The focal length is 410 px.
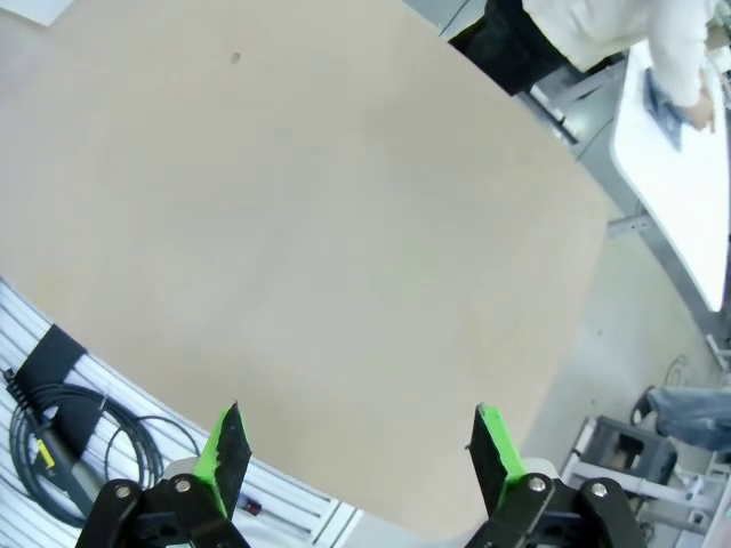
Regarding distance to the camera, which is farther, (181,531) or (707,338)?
(707,338)

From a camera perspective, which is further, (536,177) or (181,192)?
(536,177)

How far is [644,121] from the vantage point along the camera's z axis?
2.491ft

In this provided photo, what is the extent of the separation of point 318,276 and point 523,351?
11.79 inches

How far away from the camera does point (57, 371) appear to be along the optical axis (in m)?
0.431

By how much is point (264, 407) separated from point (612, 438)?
5.504ft

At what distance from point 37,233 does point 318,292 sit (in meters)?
0.314

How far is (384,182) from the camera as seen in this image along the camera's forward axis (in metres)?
0.474

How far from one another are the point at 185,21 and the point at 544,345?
0.643m

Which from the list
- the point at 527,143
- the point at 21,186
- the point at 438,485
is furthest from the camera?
the point at 527,143

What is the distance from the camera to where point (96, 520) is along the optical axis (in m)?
0.068

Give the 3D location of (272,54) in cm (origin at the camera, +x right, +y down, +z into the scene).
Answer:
(-11.5, -28.2, 43.4)

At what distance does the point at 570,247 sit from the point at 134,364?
0.604 metres

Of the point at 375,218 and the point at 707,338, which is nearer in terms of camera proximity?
the point at 375,218

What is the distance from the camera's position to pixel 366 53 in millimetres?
479

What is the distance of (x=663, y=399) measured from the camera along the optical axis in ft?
4.811

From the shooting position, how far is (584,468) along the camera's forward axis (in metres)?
1.514

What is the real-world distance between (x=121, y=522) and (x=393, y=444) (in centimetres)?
41.5

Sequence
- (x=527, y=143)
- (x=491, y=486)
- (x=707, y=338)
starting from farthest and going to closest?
1. (x=707, y=338)
2. (x=527, y=143)
3. (x=491, y=486)

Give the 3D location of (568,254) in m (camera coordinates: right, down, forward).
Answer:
(0.306, -0.054, 0.582)

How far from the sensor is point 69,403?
1.414 feet

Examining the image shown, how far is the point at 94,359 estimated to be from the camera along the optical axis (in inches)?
18.27

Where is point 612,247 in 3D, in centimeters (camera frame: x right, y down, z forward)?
(125.9, -21.6, 187.0)
